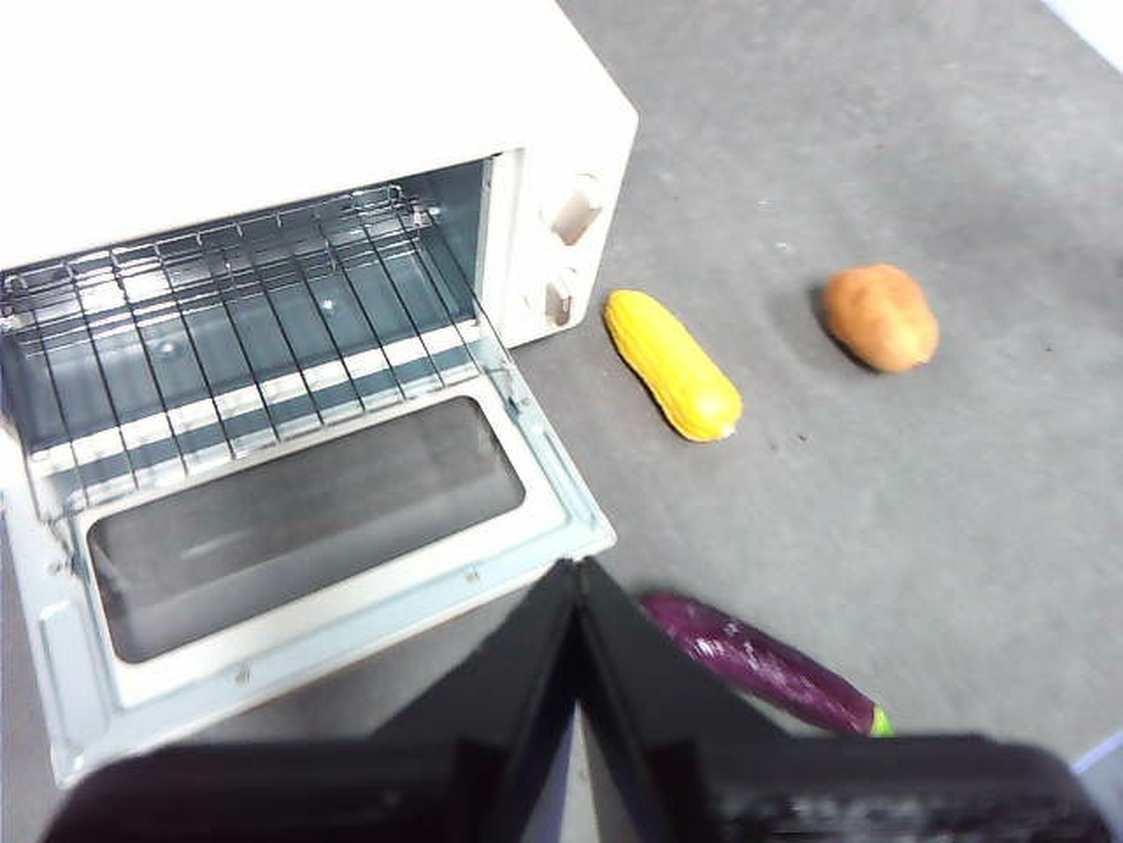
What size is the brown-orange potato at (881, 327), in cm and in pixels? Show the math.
Real span ≈ 8.4 cm
Edges: (855, 267), (901, 371)
Span in pixels = sqrt((901 - 855)^2 + (371 - 267)^2) = 114 px
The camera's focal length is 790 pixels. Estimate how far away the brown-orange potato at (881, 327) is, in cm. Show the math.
Depth = focal length * real span / span in pixels = 790 * 8.4 / 114 = 58.2 cm
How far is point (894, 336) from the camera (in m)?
0.565
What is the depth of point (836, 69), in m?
0.791
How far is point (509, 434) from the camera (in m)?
0.494
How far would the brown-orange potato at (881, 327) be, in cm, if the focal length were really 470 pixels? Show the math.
Depth = focal length * real span / span in pixels = 470 * 8.4 / 114 = 34.6 cm
